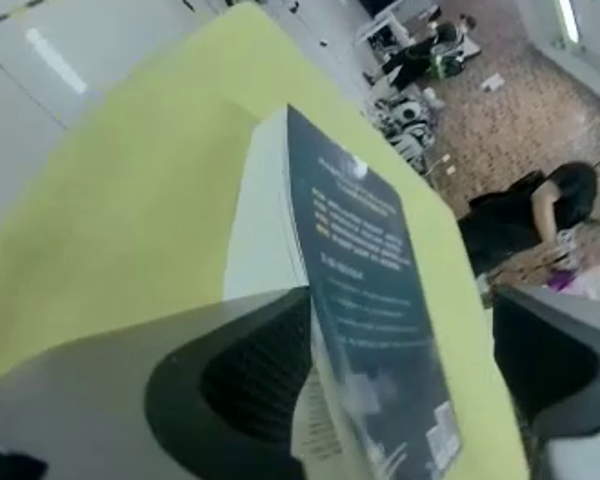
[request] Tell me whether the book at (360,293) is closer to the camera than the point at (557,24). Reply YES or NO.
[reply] YES
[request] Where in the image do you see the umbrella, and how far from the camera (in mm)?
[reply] no umbrella in view
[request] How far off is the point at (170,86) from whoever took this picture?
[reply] approximately 189 mm
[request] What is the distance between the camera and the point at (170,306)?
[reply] approximately 157 mm
